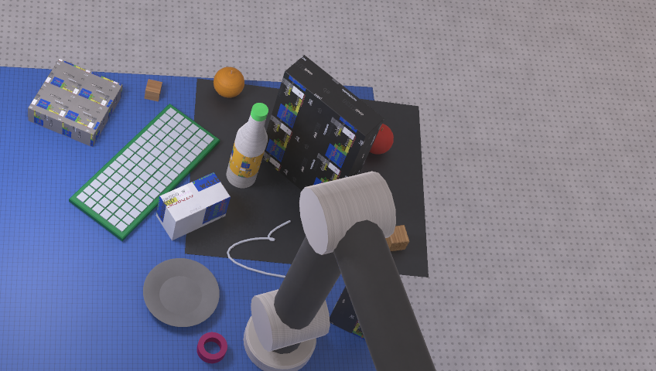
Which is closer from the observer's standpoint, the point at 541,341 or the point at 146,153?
the point at 146,153

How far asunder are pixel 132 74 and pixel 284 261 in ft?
1.685

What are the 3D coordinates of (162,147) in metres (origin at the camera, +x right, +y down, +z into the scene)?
(-0.325, -0.075, 2.240)

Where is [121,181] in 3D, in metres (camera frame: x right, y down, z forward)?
(-0.396, -0.008, 2.180)

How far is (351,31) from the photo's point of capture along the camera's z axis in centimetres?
346.6

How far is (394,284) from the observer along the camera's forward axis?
1.580 meters

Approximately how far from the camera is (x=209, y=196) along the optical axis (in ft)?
7.011

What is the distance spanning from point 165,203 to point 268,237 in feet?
0.715

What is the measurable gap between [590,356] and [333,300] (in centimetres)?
115.5

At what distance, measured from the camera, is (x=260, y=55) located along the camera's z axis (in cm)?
334.2

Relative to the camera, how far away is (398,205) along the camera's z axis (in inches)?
90.89

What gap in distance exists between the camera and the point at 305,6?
11.410 ft

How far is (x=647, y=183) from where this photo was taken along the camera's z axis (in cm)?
340.7

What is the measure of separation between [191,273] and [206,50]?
1.316 m

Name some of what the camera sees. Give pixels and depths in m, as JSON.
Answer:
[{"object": "bottle", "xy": [248, 148], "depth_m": 2.132}, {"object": "block", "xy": [153, 90], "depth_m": 2.292}]

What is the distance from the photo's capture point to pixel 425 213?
3.179 metres

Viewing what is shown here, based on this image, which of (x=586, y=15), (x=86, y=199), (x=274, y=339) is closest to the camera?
(x=274, y=339)

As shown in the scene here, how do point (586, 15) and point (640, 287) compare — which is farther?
point (586, 15)
